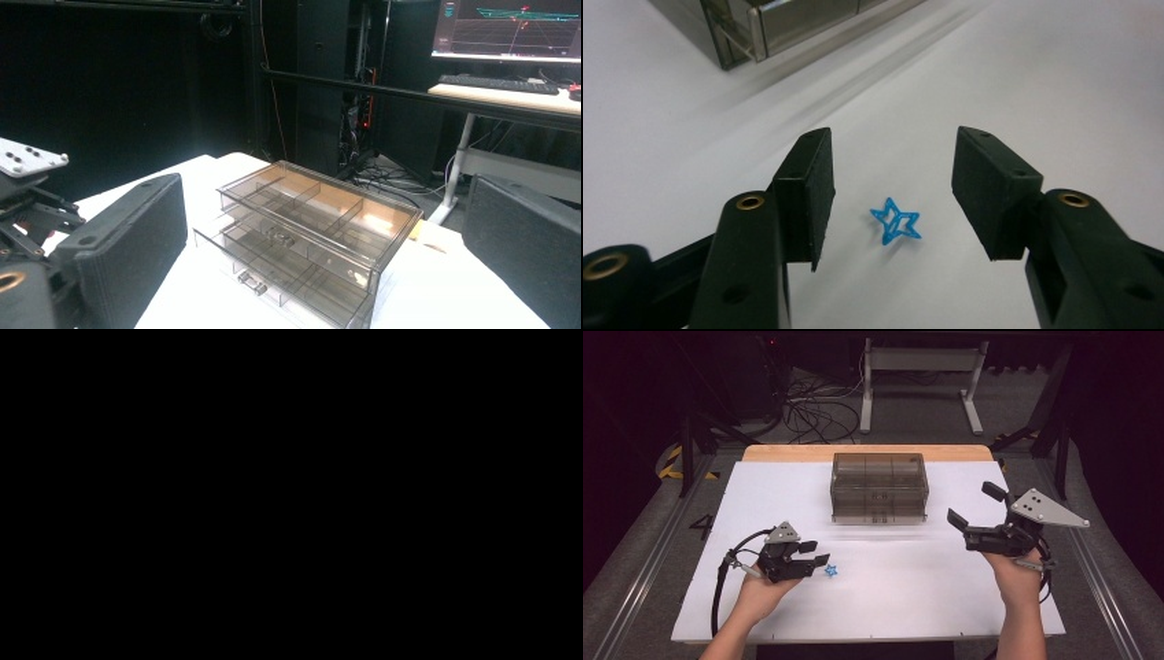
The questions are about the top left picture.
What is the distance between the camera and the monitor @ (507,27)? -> Maybe 130 cm.
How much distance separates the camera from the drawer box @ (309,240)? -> Approximately 31 cm.
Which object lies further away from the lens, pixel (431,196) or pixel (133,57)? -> Pixel (431,196) is the more distant one.
